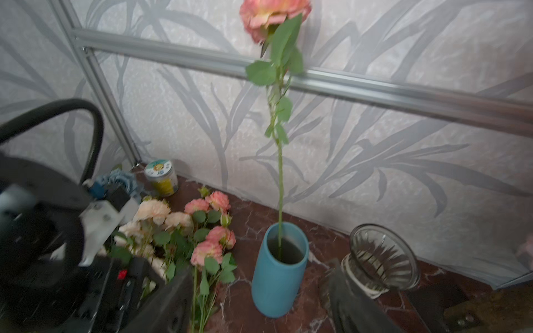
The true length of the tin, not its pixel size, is 11.1 centimeters.
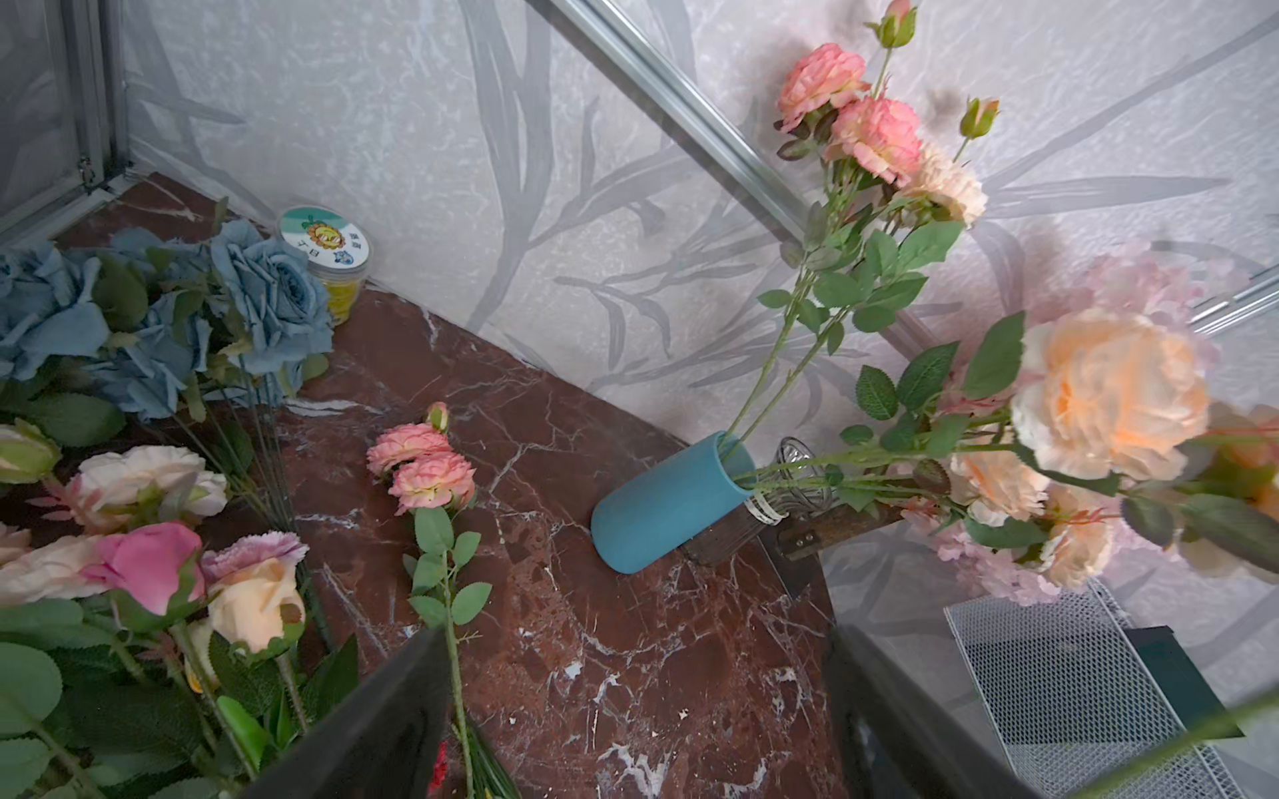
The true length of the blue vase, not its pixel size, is 21.9 centimeters.
